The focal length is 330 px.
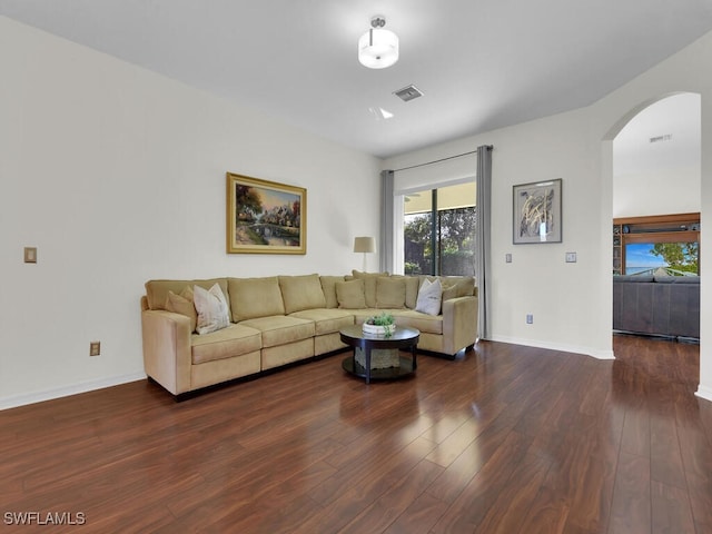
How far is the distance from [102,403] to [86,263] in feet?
3.72

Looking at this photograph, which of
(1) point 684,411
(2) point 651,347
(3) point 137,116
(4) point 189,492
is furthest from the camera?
(2) point 651,347

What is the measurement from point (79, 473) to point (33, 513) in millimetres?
262

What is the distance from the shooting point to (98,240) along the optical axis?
280cm

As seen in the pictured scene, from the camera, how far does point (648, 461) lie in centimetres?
176

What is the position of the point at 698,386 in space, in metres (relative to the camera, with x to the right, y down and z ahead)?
(2.86, 1.00, 2.77)

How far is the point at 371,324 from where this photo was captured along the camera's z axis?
10.4 ft

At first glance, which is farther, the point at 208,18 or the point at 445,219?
the point at 445,219

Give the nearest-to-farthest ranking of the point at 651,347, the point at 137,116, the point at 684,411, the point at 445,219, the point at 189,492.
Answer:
the point at 189,492
the point at 684,411
the point at 137,116
the point at 651,347
the point at 445,219

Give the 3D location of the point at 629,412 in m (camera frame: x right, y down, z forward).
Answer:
(1.93, 1.03, 2.34)

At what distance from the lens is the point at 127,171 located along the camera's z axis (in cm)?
294

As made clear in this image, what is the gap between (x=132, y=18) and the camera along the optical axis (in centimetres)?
241

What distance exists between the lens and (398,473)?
1673mm

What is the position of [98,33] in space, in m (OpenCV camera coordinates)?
(-2.01, -1.82, 2.58)

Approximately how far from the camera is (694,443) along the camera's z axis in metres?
1.94

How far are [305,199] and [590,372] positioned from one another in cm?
374

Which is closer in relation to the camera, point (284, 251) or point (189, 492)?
point (189, 492)

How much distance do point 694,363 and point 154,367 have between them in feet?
17.2

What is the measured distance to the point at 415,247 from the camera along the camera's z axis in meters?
5.73

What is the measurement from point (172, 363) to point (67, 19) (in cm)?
265

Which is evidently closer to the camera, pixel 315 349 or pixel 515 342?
pixel 315 349

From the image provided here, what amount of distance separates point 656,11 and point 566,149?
5.68 feet

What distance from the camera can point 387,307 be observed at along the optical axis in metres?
4.46
